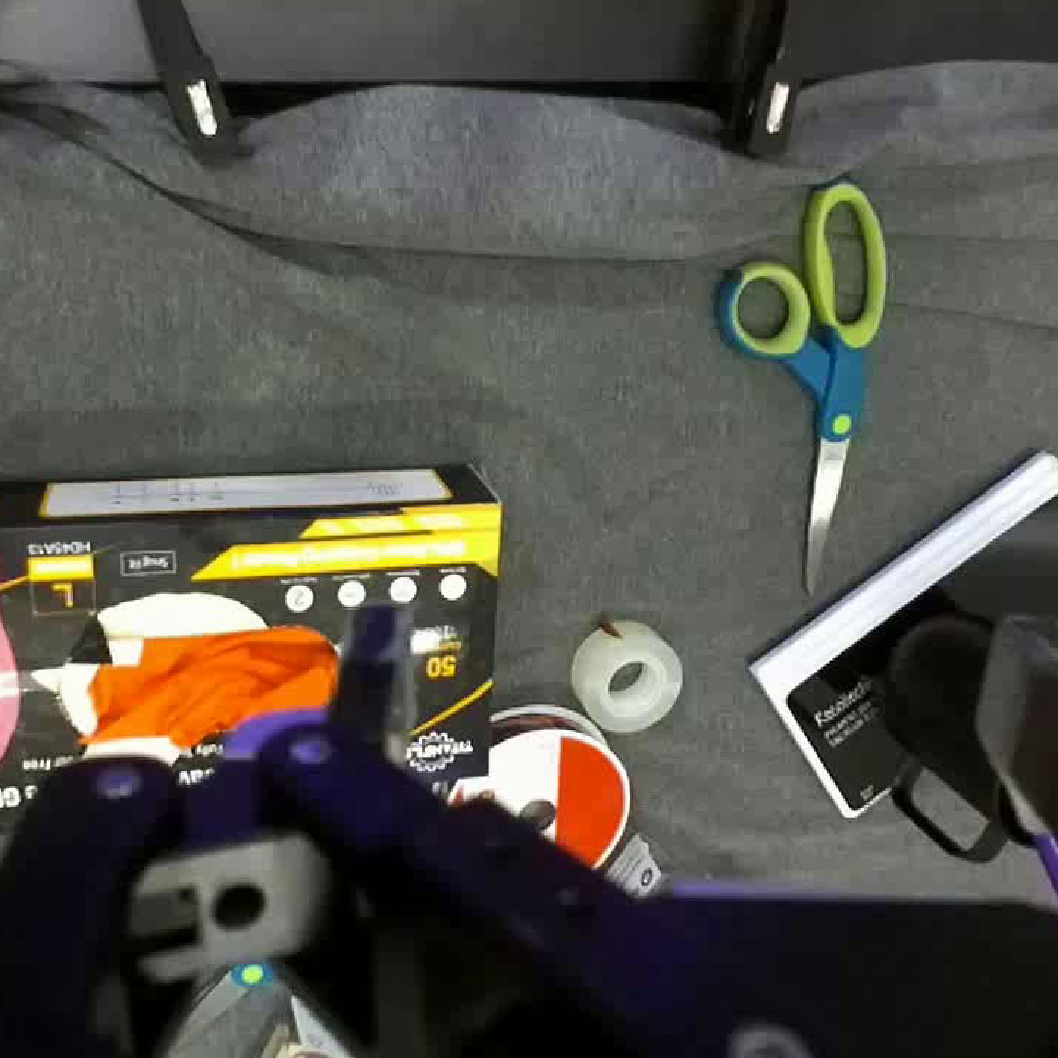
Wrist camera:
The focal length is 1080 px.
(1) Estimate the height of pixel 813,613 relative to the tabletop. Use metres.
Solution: It's 0.000m up.
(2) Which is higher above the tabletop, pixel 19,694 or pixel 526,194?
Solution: It's pixel 19,694.
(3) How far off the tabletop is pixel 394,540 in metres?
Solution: Its height is 0.060m.
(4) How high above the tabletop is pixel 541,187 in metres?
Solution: Its height is 0.028m.
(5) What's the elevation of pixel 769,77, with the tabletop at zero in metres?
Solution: Its height is 0.042m.
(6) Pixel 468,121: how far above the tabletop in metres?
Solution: It's 0.021m up.
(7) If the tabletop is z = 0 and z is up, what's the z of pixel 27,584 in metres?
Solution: Its height is 0.060m.
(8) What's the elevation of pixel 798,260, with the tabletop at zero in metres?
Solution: It's 0.000m up.
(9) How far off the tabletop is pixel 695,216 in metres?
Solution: It's 0.029m up.
